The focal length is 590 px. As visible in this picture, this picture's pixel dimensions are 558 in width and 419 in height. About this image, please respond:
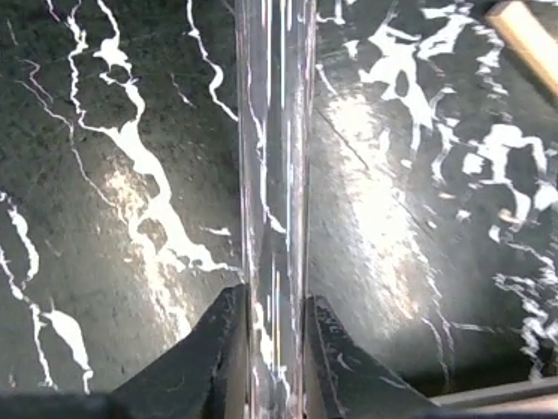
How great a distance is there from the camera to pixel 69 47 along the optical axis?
0.201m

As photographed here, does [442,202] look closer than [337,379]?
No

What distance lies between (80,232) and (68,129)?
0.038 metres

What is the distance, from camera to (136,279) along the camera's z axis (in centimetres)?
22.4

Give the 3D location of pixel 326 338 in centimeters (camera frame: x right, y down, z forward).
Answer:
(0.9, 2.5, 11.0)

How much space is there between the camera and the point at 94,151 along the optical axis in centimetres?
21.0

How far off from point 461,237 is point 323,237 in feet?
0.180

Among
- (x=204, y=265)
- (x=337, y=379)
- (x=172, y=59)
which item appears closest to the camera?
(x=337, y=379)

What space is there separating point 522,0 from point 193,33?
0.116 meters

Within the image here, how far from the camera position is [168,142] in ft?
0.694

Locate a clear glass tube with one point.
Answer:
[274,138]

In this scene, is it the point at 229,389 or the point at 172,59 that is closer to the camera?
the point at 229,389

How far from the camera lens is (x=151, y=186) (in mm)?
215

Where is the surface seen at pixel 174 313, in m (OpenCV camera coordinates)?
(-0.041, 0.041, 0.229)

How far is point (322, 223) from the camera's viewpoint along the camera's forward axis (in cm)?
22.3

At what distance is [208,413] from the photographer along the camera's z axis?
7.5 cm

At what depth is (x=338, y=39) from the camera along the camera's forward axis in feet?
0.676
